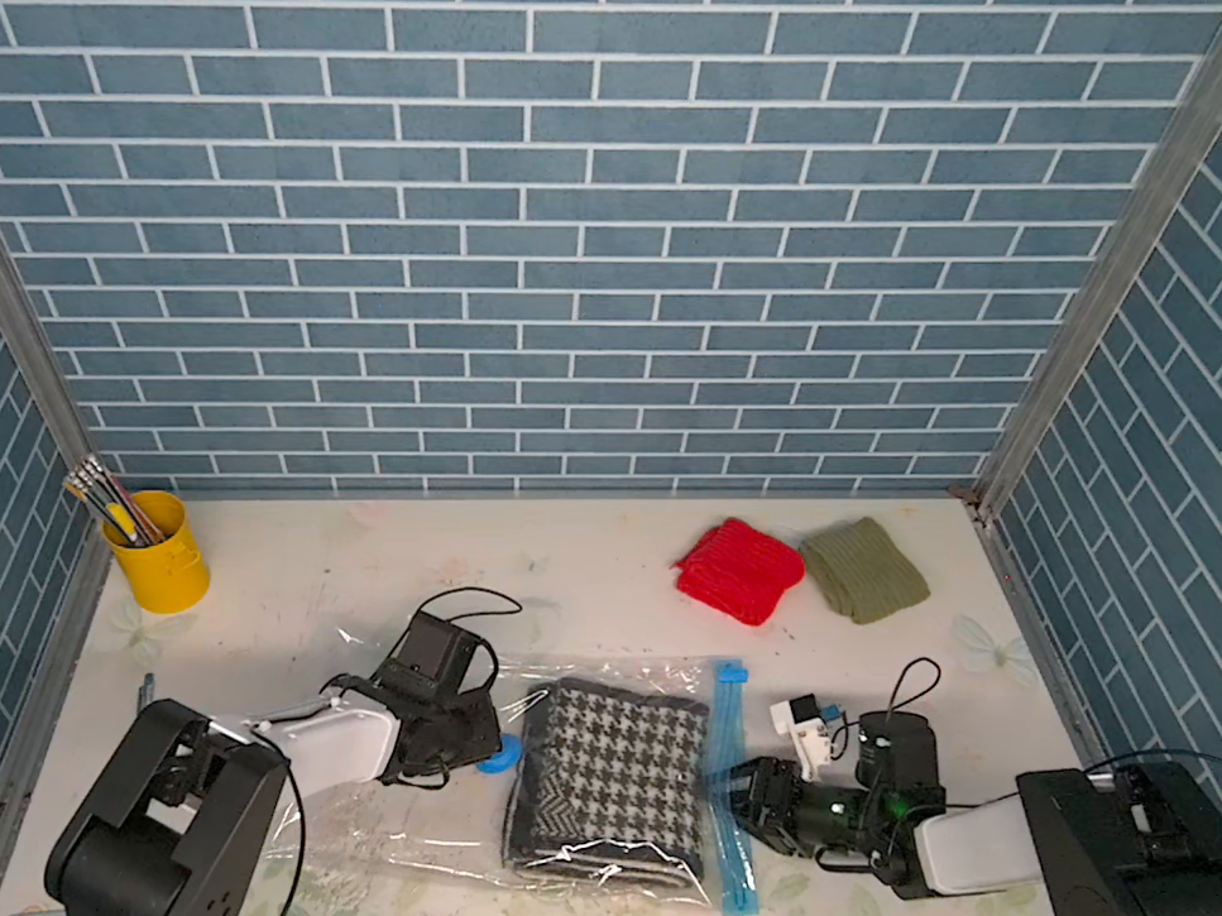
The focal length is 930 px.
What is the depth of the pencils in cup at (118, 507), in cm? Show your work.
Physical span ≈ 11.6 cm
Edge pixels: (80, 468), (157, 546)
Span in pixels = sqrt((157 - 80)^2 + (546 - 468)^2) = 110 px
Distance from the camera = focal length * physical span / span in pixels = 930 * 11.6 / 110 = 98.1 cm
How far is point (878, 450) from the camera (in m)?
1.220
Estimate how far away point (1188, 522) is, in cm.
91.2
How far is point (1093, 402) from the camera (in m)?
1.062
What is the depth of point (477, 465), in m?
1.242
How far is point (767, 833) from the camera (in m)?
0.860
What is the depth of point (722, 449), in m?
1.215
